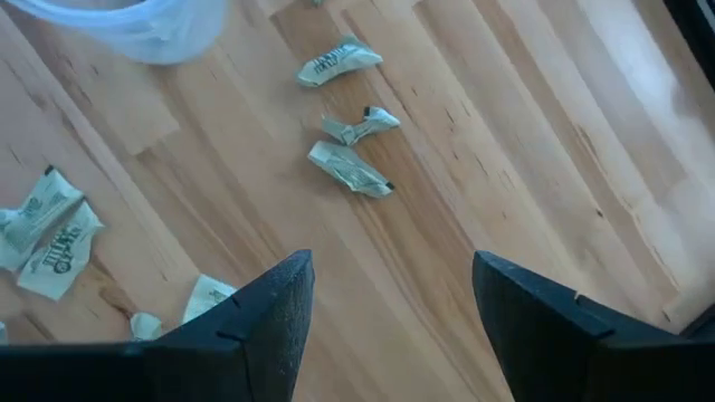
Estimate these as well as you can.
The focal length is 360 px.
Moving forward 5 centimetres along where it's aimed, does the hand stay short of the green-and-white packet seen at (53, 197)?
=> yes
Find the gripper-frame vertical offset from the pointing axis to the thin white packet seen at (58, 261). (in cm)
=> 5.5 centimetres down
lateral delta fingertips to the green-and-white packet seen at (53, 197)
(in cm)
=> 20.1 centimetres left
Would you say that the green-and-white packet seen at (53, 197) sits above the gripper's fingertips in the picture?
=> yes
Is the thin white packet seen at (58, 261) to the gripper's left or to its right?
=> left
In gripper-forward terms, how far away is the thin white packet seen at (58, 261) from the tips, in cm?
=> about 9.5 centimetres
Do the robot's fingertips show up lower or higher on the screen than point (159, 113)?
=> lower
